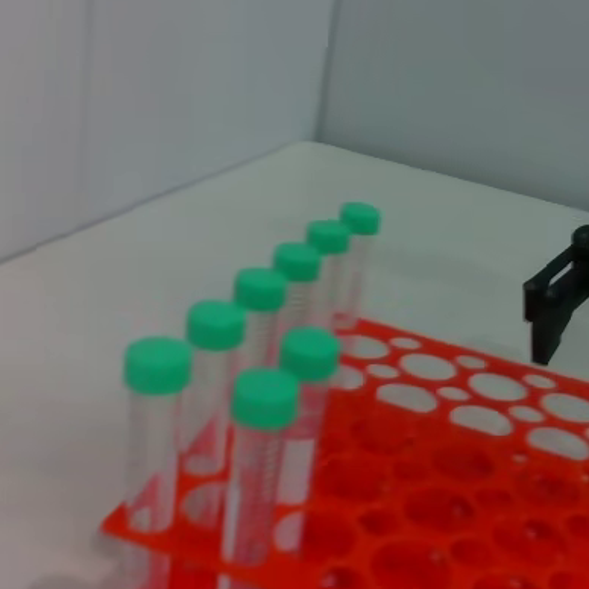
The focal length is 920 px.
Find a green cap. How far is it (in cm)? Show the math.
Location: (264, 393)
Edge pixels: (233, 399), (298, 399)
Apparent size = 298 - 233 = 65 px
Actual size ~ 2.0 cm
Depth = focal length * actual size / apparent size = 920 * 2.0 / 65 = 28.3 cm
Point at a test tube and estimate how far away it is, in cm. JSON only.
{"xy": [160, 360], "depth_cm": 29.5}
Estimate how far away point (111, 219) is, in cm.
68.5
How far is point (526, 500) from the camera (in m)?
0.373
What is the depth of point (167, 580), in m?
0.337
